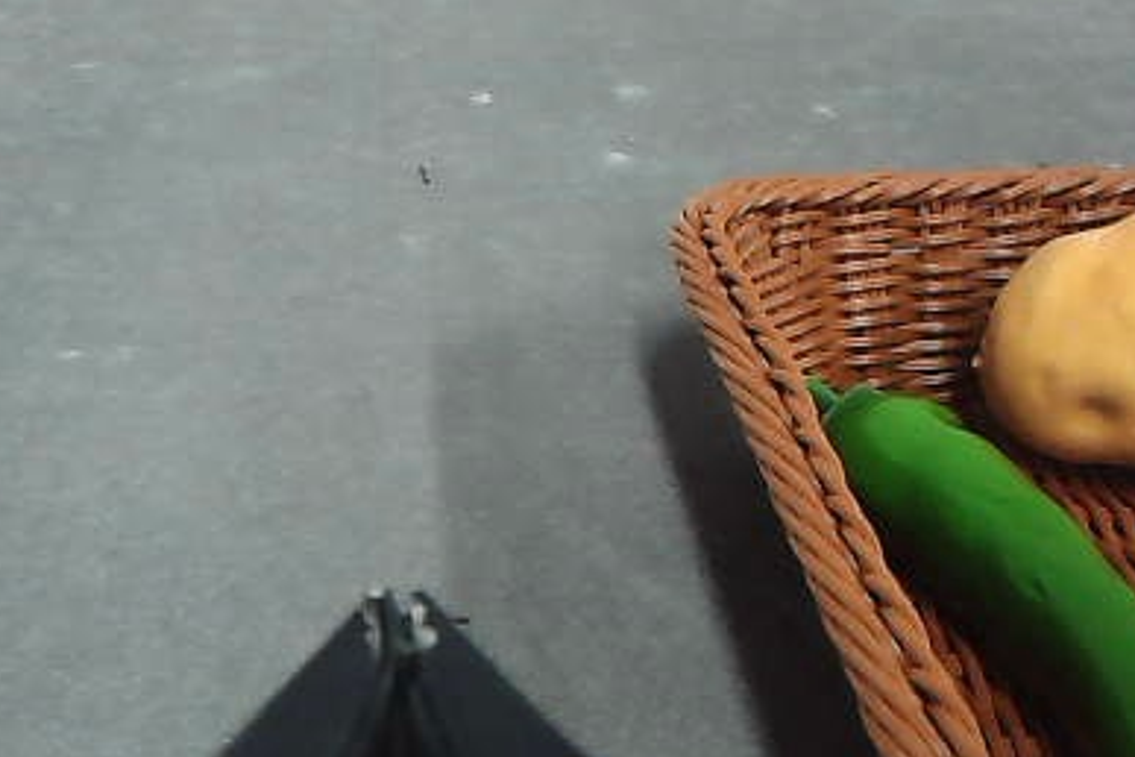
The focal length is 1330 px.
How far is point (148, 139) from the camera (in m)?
0.553
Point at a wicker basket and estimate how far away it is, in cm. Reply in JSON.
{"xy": [840, 277], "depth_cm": 36.2}
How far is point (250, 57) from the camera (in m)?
0.636
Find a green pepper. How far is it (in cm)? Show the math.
Position in the image: (1004, 558)
Endpoints: (1006, 673), (1126, 584)
Size in the image = √((1126 - 1006)² + (673 - 584)²) = 149 px
Real size ≈ 2.9 cm
Depth = focal length · real size / size in the image = 1330 · 2.9 / 149 = 25.9 cm
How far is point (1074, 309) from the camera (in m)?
0.307
